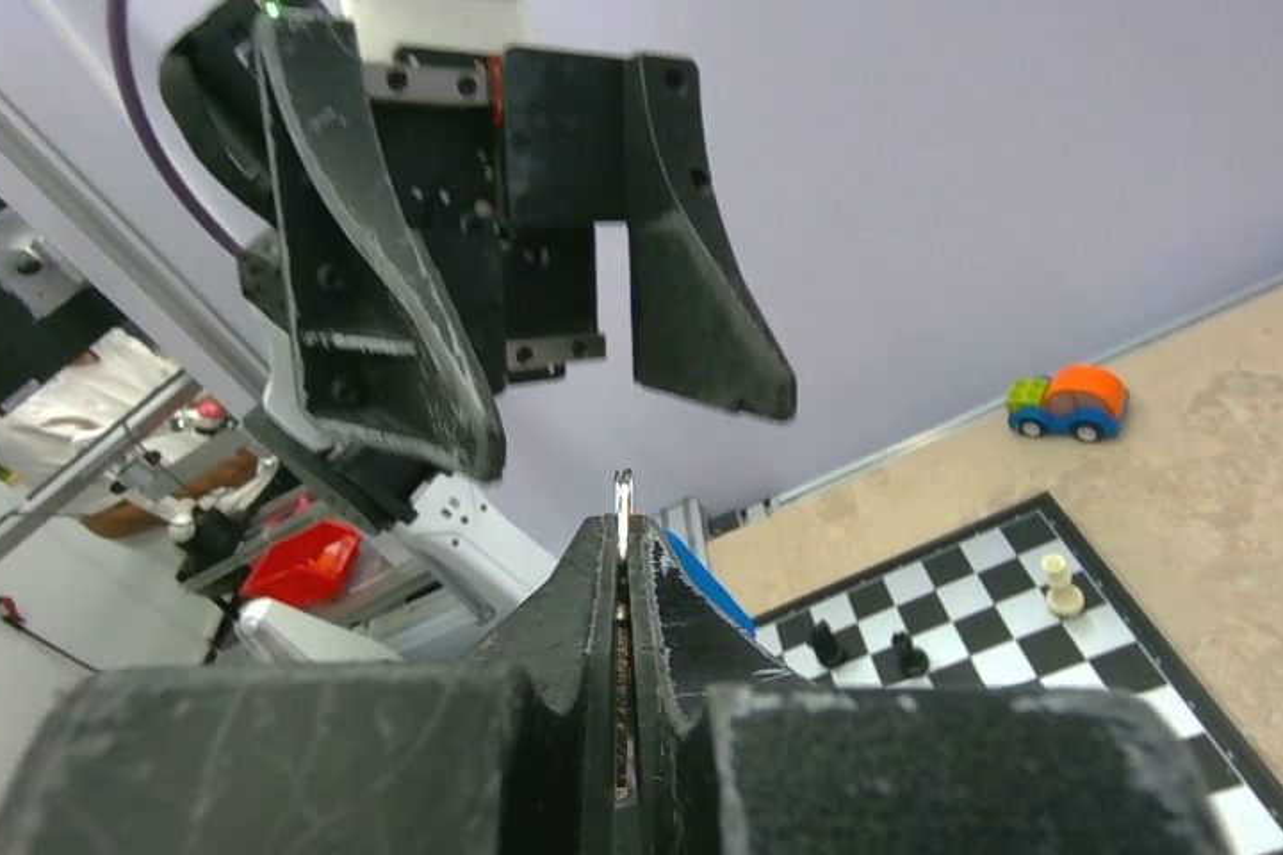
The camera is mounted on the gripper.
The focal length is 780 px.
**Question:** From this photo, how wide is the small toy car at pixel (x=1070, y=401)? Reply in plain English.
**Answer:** Measured across, the small toy car at pixel (x=1070, y=401) comes to 6.1 centimeters.

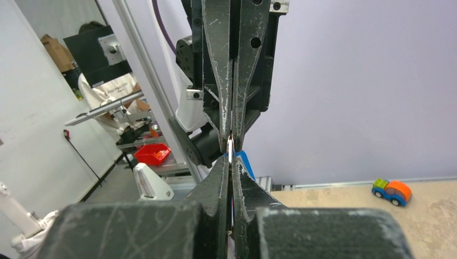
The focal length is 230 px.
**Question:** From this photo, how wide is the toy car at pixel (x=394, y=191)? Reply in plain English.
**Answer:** Measured across, the toy car at pixel (x=394, y=191) comes to 6.4 centimeters.

